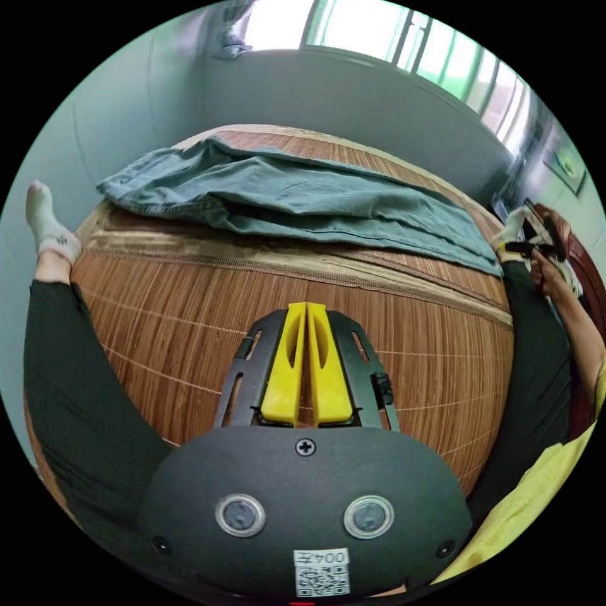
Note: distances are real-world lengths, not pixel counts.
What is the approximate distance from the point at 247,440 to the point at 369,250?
262 mm

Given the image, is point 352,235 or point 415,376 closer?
point 415,376

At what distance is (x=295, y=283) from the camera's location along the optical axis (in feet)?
0.65

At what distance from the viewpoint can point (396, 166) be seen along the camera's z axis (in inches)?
20.33

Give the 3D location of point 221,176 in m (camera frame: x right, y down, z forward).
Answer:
(-0.164, -0.260, 0.273)

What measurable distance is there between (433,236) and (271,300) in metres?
0.36

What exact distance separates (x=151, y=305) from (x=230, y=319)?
110 millimetres

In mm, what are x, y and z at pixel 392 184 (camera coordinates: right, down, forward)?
(241, -339, 385)

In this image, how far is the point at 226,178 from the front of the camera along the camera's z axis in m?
0.28

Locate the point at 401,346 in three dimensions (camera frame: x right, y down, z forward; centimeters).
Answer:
(10.8, 4.3, 17.9)

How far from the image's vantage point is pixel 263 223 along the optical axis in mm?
215

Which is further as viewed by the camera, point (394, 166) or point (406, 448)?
point (394, 166)

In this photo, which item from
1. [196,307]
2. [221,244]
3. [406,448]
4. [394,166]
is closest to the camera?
[406,448]

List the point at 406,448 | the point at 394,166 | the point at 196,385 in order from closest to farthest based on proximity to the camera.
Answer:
1. the point at 406,448
2. the point at 196,385
3. the point at 394,166

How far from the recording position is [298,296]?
0.629 feet

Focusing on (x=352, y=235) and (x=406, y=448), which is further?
(x=352, y=235)

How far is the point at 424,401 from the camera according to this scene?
0.16m

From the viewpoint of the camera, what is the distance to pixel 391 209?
300mm

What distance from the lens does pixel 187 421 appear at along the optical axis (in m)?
0.13

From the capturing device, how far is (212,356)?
159 millimetres

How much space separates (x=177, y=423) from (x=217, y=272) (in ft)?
0.57

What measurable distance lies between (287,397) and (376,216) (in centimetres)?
32.2

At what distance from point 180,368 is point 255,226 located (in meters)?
0.19
